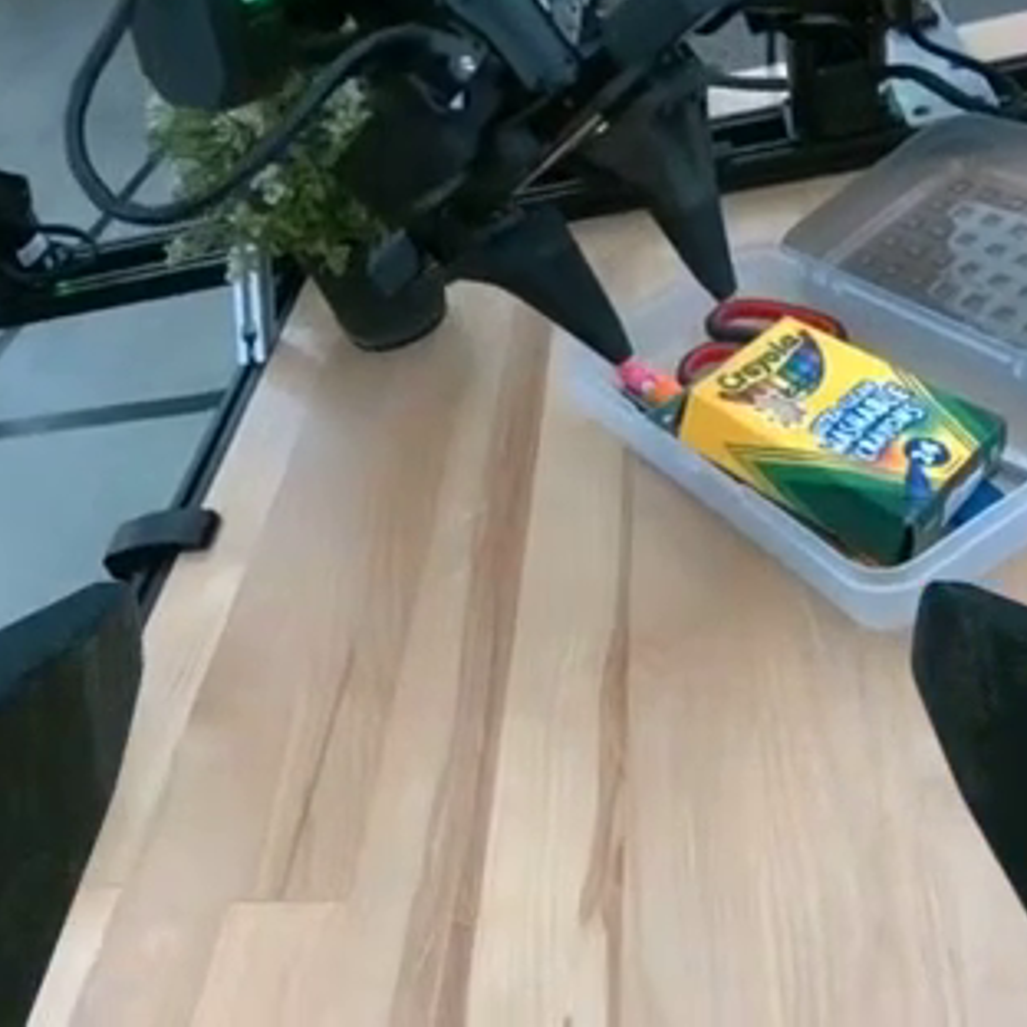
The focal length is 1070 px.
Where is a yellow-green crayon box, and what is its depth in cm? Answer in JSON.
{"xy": [867, 449], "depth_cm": 39.6}
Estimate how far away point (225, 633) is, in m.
0.484
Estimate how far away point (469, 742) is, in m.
0.400
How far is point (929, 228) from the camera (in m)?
0.552
